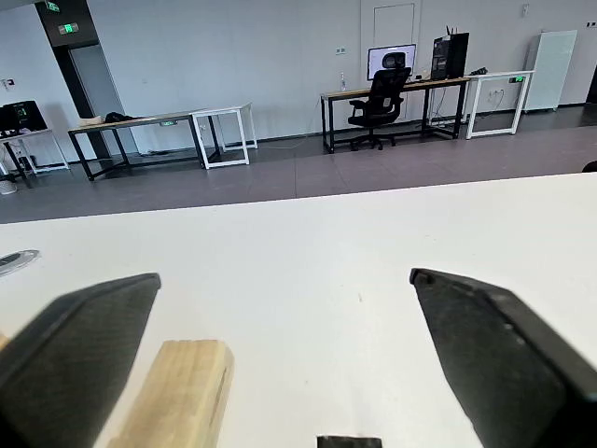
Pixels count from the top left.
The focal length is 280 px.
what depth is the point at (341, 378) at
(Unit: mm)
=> 174 mm
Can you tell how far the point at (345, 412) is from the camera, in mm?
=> 158 mm
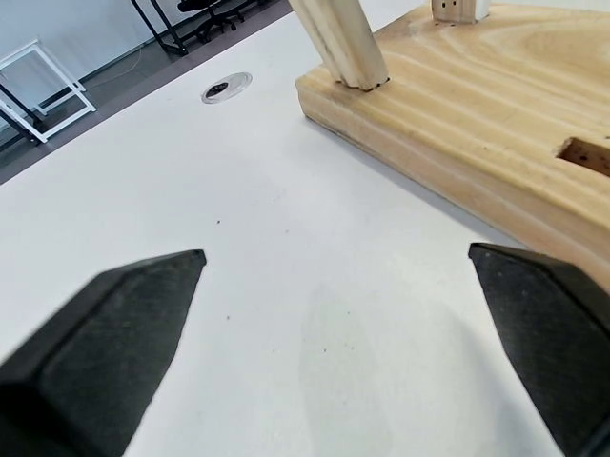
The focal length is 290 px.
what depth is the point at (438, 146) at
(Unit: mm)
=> 142 mm
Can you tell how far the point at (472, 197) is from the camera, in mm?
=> 141 mm
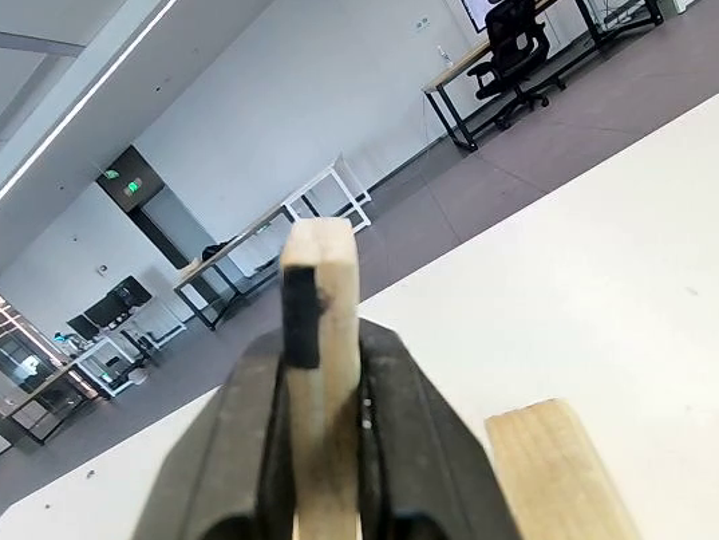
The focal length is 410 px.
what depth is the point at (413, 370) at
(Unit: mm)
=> 72 mm
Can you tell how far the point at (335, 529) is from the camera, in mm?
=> 73 mm
